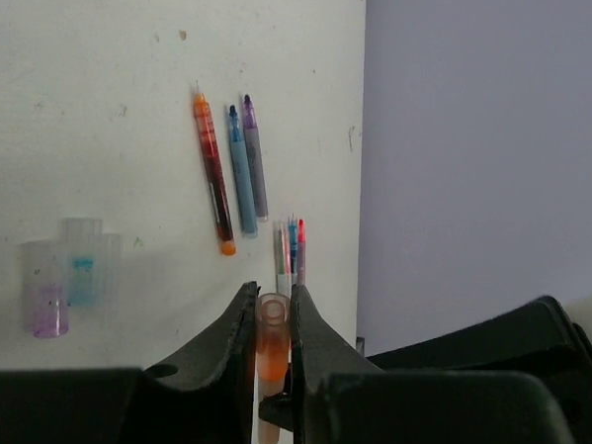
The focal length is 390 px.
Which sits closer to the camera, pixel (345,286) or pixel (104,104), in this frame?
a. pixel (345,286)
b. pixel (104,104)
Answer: b
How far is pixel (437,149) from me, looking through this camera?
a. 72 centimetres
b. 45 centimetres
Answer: a
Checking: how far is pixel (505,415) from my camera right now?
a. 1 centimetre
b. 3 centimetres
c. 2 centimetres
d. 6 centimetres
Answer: b
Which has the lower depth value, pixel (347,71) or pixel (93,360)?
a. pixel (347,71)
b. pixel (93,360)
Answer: b
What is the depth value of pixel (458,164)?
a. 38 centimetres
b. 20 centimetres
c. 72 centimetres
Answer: c
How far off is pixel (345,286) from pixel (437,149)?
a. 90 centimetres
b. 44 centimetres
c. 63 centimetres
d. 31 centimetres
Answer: d
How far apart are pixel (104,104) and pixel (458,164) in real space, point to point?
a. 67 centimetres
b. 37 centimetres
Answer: a
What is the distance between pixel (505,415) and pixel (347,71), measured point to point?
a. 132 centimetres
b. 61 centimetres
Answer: b
